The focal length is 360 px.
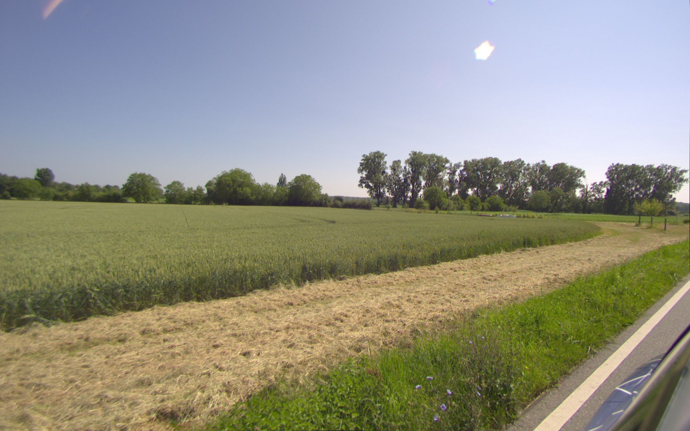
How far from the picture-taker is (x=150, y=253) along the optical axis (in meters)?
9.94

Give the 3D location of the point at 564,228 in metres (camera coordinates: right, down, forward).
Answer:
(15.56, 1.18, 24.74)

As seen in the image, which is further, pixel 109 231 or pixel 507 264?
pixel 109 231

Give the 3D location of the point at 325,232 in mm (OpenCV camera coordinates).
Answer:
(-775, 1082, 18542)

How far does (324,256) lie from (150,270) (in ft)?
13.8

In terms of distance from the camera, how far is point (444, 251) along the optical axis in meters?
13.1

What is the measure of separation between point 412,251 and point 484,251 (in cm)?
482

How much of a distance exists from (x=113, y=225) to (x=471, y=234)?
65.8ft

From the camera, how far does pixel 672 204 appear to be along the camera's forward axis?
40.7m

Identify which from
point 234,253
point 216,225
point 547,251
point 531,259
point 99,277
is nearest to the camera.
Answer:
point 99,277

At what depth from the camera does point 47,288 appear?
6048 millimetres

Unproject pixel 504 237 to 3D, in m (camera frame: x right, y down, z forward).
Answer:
(7.67, 1.19, 16.69)

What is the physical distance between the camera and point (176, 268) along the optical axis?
25.9 ft

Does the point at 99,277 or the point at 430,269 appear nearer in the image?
the point at 99,277

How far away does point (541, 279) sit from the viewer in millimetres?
9202

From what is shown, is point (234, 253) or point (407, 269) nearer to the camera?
point (234, 253)

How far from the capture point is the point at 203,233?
1665 cm

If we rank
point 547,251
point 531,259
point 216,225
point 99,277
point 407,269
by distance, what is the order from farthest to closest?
1. point 216,225
2. point 547,251
3. point 531,259
4. point 407,269
5. point 99,277

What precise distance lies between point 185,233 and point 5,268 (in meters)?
9.85

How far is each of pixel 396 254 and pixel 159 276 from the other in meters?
6.87

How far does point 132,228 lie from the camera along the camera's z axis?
1834 cm

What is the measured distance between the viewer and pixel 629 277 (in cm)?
690

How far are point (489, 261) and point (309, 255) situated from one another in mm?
7372
